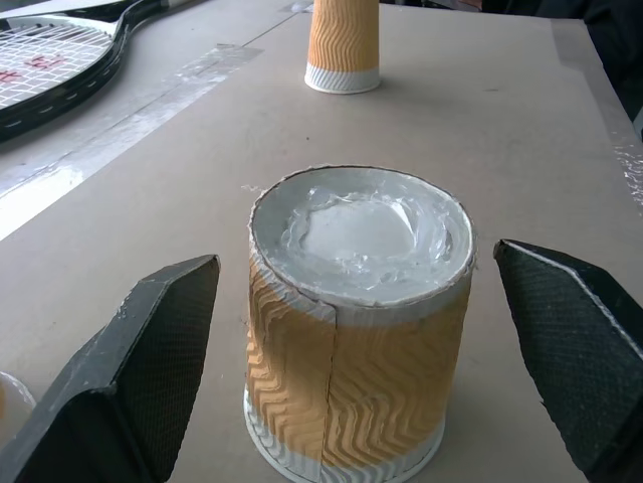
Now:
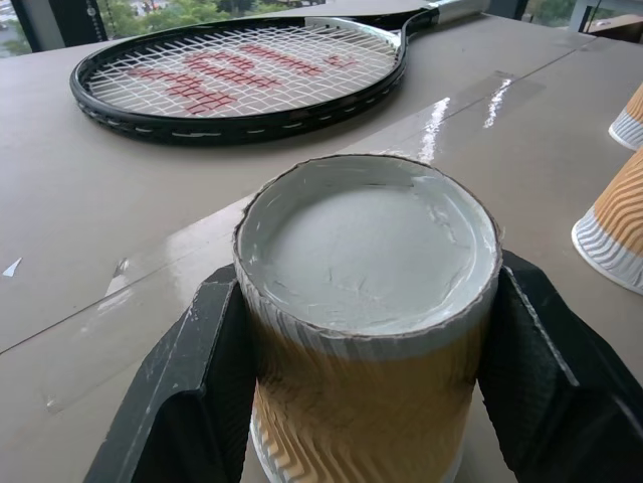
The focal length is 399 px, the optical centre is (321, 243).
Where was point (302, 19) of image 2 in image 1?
[5, 21]
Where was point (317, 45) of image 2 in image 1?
[22, 48]
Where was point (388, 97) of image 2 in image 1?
[102, 89]
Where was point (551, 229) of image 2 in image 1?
[237, 176]
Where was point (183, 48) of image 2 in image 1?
out of view
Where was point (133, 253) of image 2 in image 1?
out of view
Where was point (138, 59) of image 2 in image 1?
out of view
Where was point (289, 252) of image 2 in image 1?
out of view
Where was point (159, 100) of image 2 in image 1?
out of view
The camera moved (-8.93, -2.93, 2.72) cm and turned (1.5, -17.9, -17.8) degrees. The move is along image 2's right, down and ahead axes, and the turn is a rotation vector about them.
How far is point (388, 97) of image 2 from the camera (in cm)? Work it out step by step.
Match in image 1: (102, 89)
Lens distortion: small
Corrected for the turn = (102, 89) rotated by (-1.5, 17.9, 17.8) degrees = (292, 79)
Parallax in x = 292 - 388 = -96 px
Pixels from centre = 292 - 321 = -29 px
Depth = (focal length * move right - pixels from centre * move ahead) / parallax = (399 * (-8.93) - (-29) * 2.72) / (-96) = (-3563.07 - (-78.88)) / (-96) = -3484.19 / (-96) = 36.3 cm
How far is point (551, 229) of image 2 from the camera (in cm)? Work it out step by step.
Match in image 1: (237, 176)
Lens distortion: small
Corrected for the turn = (237, 176) rotated by (-1.5, 17.9, 17.8) degrees = (384, 184)
Parallax in x = 384 - 551 = -167 px
Pixels from centre = 384 - 321 = 63 px
Depth = (focal length * move right - pixels from centre * move ahead) / parallax = (399 * (-8.93) - 63 * 2.72) / (-167) = (-3563.07 - 171.36) / (-167) = -3734.43 / (-167) = 22.4 cm
